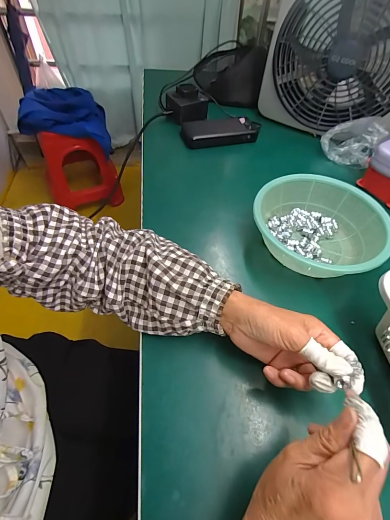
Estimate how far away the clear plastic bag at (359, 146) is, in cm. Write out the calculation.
Edges: (321, 136), (389, 136)
True size ≈ 13.8 cm
Apparent size = 389 − 321 = 68 px
Focal length ≈ 280 px
Distance from the camera = focal length × true size / apparent size = 280 × 13.8 / 68 = 56.8 cm
